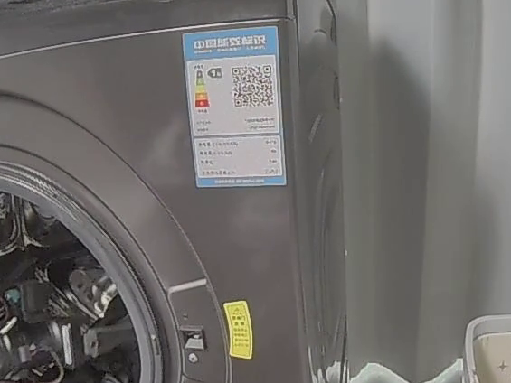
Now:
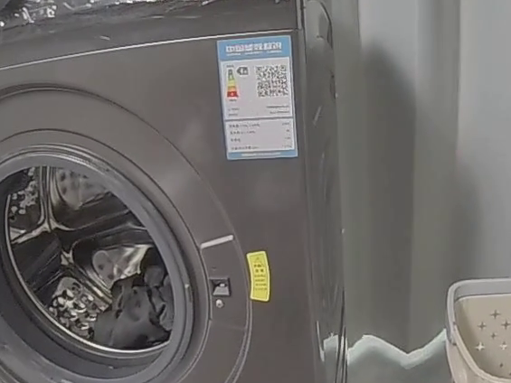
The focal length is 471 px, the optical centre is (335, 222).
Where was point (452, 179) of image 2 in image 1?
[469, 193]
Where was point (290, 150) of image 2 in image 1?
[276, 175]
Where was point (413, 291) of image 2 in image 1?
[424, 318]
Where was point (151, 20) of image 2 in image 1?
[103, 9]
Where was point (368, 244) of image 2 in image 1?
[375, 263]
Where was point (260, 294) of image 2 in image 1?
[241, 350]
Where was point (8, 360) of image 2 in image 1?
out of view
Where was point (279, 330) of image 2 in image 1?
out of view
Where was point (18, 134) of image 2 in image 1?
out of view
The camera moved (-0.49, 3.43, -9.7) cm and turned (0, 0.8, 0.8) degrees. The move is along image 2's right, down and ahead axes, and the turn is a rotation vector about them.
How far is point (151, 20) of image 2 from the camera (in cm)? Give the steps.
In image 1: (103, 9)
Lens distortion: too large to triangulate
Depth ≈ 39.1 cm
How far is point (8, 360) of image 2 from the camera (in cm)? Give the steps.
In image 1: out of view, so can't triangulate
Depth ≈ 56.2 cm
